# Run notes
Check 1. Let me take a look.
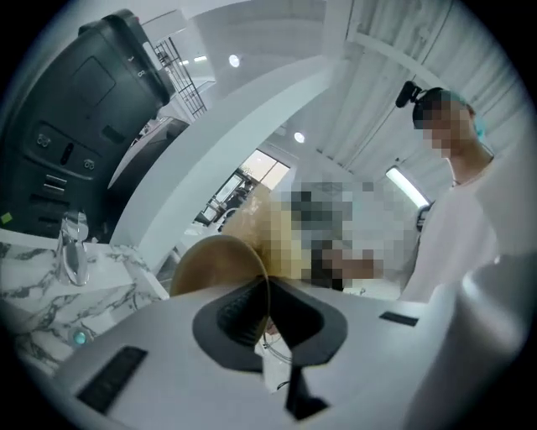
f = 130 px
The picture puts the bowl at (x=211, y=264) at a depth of 127 mm.
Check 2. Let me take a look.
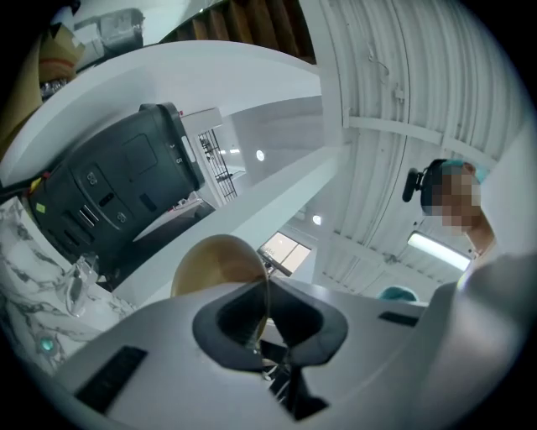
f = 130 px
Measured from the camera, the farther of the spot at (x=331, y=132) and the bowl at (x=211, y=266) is the spot at (x=331, y=132).
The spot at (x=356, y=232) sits 1809 mm from the camera.
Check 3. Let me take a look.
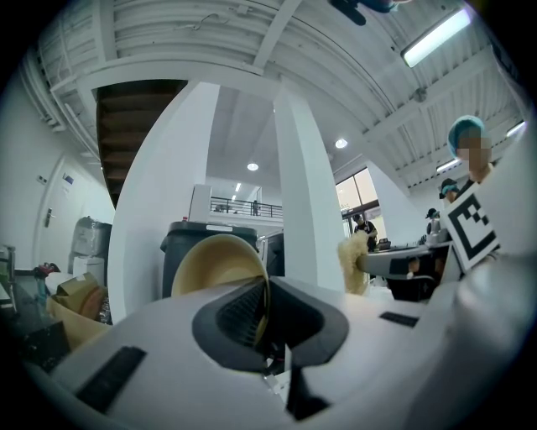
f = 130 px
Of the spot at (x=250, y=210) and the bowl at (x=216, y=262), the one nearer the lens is the bowl at (x=216, y=262).
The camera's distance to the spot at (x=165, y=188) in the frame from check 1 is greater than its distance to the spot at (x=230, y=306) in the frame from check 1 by 318 mm.
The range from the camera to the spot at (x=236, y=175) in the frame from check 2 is 5900 mm.
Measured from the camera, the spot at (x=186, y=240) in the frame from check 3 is 547 mm away.
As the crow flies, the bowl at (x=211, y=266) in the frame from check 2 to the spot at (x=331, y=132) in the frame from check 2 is 1512 mm.
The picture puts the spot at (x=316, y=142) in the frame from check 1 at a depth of 1854 mm.
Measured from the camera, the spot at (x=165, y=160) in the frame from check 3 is 650 mm away.
